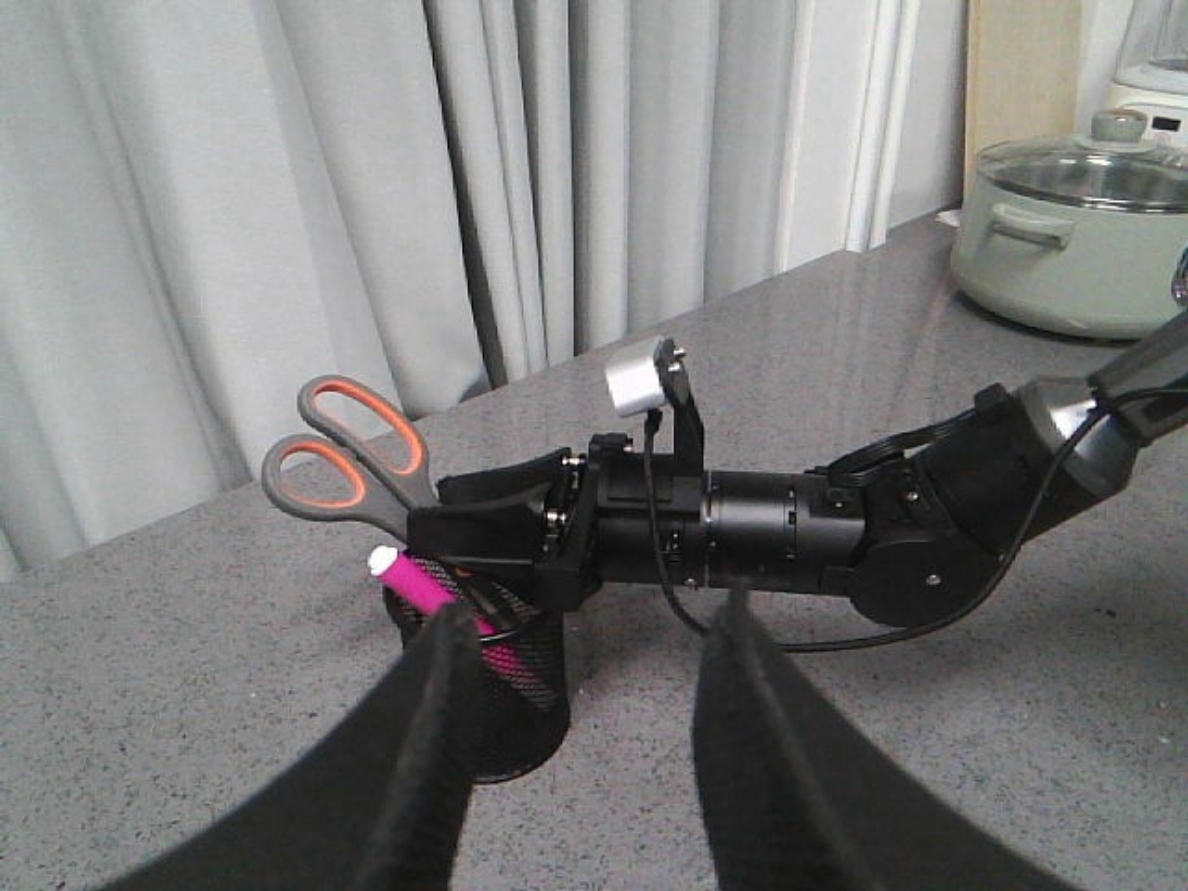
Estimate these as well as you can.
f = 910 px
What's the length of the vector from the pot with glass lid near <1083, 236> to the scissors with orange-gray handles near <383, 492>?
67 centimeters.
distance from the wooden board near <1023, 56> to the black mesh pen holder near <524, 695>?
108 centimeters.
